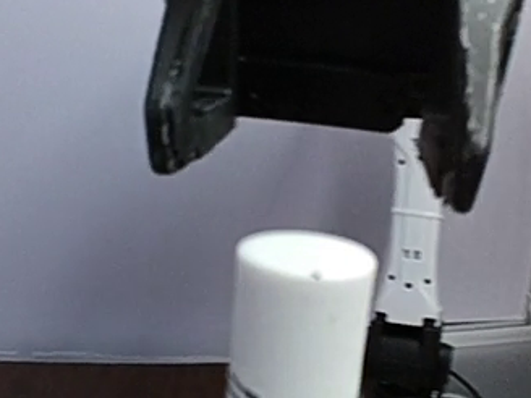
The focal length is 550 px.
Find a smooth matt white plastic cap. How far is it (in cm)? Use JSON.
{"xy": [305, 285], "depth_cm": 5.3}
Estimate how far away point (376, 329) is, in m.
0.502
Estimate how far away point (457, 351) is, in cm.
71.5
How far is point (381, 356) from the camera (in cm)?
49.7
